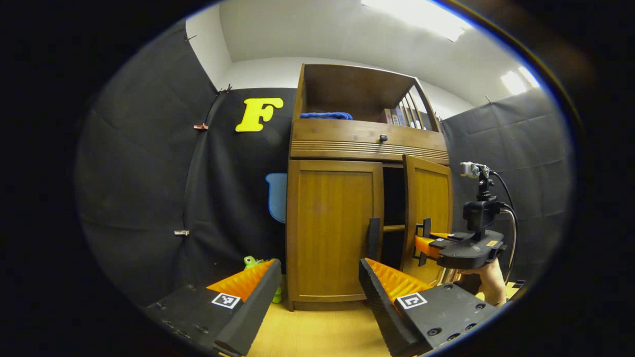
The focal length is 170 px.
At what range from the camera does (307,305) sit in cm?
46.5

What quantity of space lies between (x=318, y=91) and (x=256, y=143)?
0.51 meters

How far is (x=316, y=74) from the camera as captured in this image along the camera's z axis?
0.72 metres

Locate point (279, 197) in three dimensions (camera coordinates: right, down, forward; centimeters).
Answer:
(-21.4, 12.4, 91.5)

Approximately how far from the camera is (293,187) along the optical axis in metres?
0.47

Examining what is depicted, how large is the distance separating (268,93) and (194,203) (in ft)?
3.21

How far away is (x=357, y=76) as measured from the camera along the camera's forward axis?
2.309 feet

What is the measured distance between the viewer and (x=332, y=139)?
0.50m

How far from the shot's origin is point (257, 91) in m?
1.04

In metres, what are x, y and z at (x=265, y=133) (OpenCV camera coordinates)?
(-0.325, -0.317, 0.961)

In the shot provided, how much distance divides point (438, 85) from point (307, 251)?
3094 millimetres

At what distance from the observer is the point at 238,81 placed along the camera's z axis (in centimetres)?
148.2

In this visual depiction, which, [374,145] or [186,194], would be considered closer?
[374,145]

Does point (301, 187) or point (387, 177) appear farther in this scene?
point (387, 177)

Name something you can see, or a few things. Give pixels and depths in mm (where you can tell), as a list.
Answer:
- shoe cabinet (352, 202): 467 mm
- small dark knob (383, 138): 482 mm
- folded blue cloth (326, 115): 572 mm
- pale wooden floor (321, 336)

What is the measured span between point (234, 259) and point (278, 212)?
450mm

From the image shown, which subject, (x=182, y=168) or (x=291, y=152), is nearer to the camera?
(x=291, y=152)

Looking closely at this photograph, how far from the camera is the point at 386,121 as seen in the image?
806 mm
